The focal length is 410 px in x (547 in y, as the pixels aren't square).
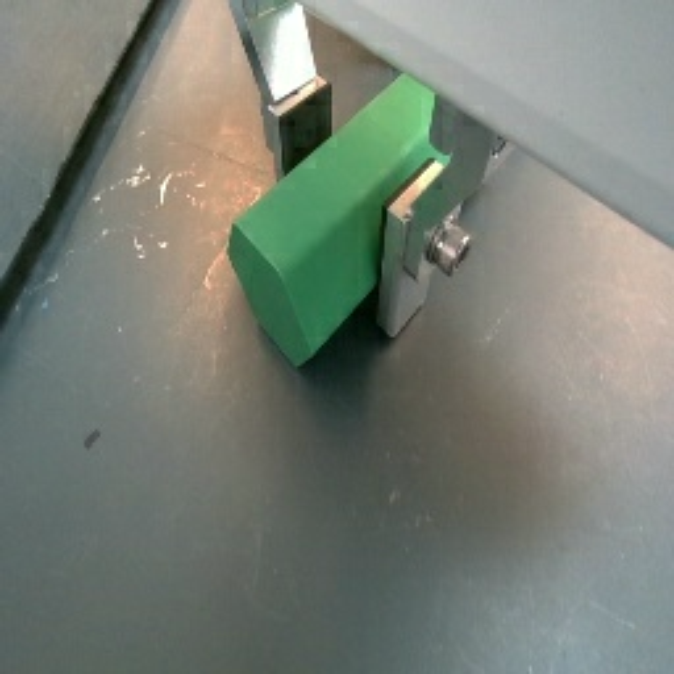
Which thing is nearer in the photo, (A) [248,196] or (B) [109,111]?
(A) [248,196]

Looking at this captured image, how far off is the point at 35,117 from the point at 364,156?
139mm

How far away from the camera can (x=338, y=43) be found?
0.217m

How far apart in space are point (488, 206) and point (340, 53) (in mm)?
104

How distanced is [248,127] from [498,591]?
170 millimetres

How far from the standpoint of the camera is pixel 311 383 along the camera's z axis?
135 mm

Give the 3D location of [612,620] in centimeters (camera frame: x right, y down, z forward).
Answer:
(7.1, 5.4, 10.3)

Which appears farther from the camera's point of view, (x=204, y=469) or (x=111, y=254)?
(x=111, y=254)

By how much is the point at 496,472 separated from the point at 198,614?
0.088 metres

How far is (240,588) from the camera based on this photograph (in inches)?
4.32

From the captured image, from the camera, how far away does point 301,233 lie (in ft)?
0.396

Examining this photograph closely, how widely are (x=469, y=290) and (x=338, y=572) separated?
0.085 metres

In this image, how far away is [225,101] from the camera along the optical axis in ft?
0.657

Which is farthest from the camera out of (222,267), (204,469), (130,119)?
(130,119)

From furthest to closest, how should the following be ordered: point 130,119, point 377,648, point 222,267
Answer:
1. point 130,119
2. point 222,267
3. point 377,648

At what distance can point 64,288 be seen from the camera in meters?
0.156

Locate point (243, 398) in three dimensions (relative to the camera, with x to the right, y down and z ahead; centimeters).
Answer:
(-2.8, 1.5, 13.3)

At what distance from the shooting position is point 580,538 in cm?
11.1

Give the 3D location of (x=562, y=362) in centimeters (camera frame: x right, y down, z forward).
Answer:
(7.6, 0.6, 13.3)

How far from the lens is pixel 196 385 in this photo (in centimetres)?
13.6

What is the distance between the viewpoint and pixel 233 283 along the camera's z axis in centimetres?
15.3

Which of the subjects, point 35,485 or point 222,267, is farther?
point 222,267

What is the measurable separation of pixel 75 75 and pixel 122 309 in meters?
0.096
